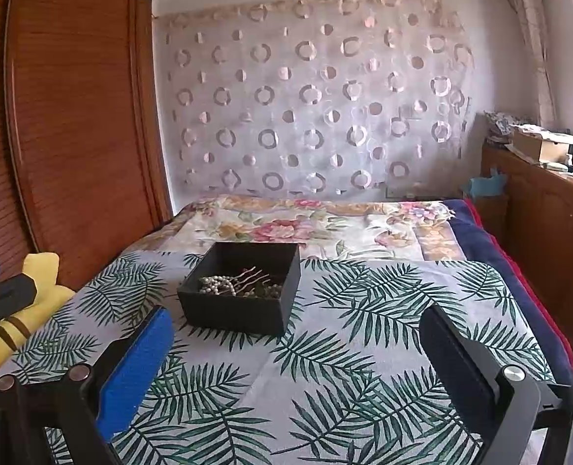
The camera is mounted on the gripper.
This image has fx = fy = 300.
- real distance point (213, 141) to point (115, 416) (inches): 91.0
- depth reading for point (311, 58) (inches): 72.0
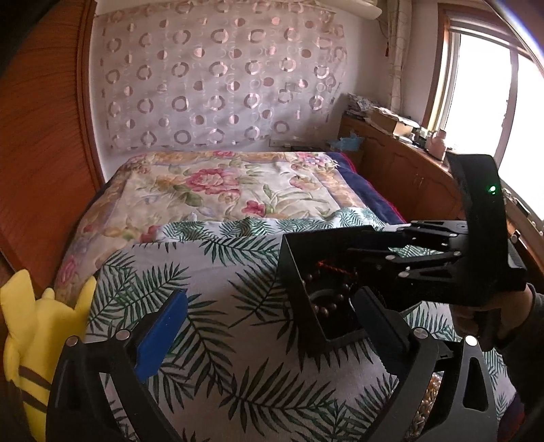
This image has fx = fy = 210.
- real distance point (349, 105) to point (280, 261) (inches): 86.0
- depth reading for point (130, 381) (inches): 1.6
